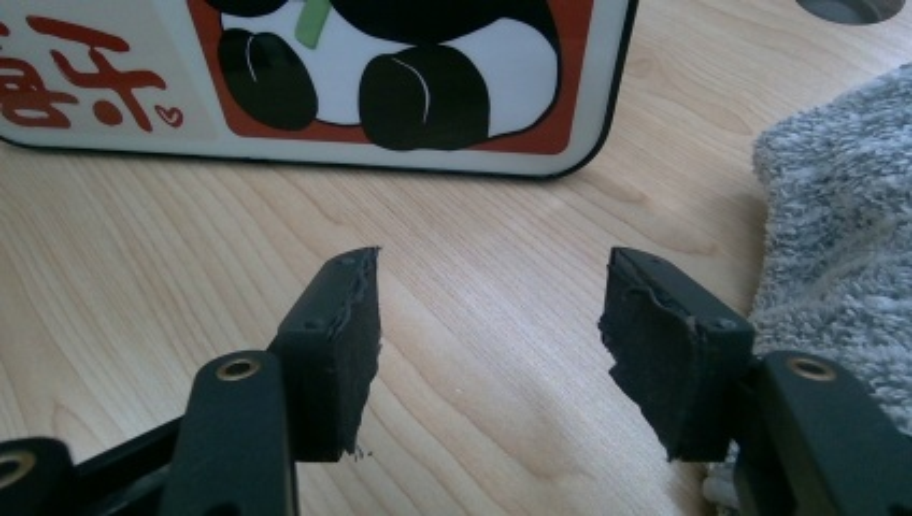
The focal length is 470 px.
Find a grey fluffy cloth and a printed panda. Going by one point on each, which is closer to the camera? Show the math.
Grey fluffy cloth: at (833, 153), depth ~ 13.6 cm
Printed panda: at (426, 69), depth ~ 16.9 cm
Comparison: 13.6 < 16.9
Answer: grey fluffy cloth
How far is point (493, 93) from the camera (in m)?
0.17
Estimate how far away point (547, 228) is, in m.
0.19
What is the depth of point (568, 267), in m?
0.18
